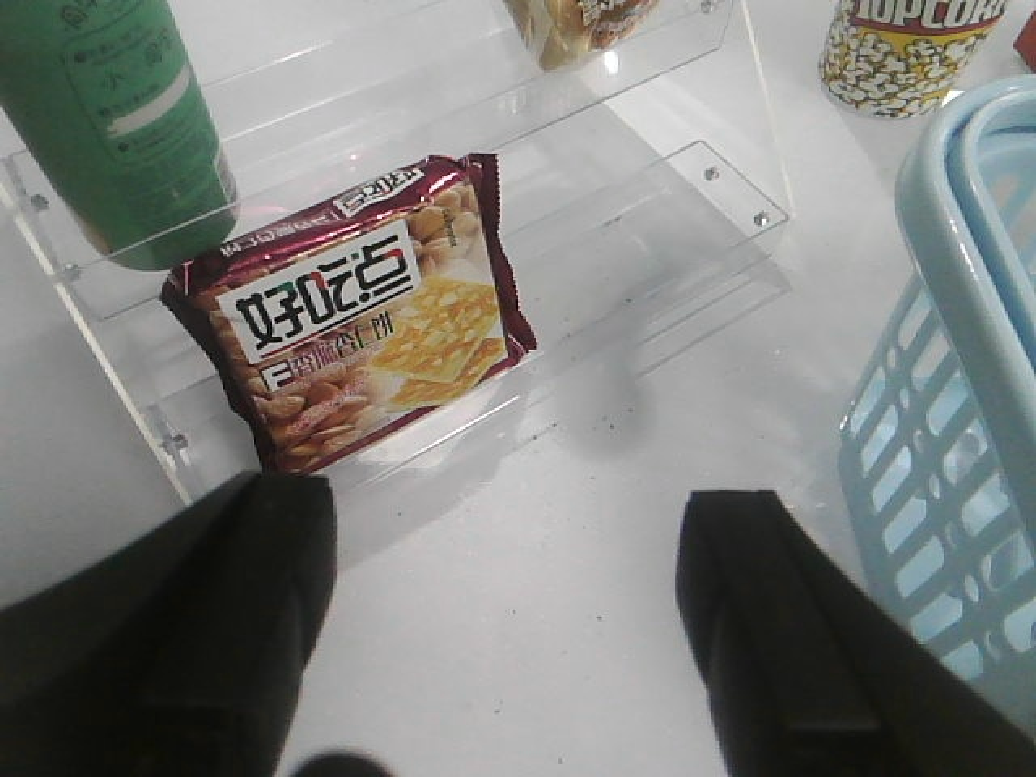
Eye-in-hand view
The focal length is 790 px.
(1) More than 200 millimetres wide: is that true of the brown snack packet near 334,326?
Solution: Nope.
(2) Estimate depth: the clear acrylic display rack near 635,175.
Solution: Around 522 millimetres.
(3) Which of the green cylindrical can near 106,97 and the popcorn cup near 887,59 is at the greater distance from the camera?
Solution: The popcorn cup.
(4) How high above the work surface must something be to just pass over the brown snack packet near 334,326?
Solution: Around 130 millimetres.
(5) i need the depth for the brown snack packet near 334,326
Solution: Around 336 millimetres.
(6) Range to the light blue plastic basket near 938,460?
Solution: Around 294 millimetres.
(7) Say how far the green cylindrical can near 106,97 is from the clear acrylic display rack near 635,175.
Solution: Around 335 millimetres.
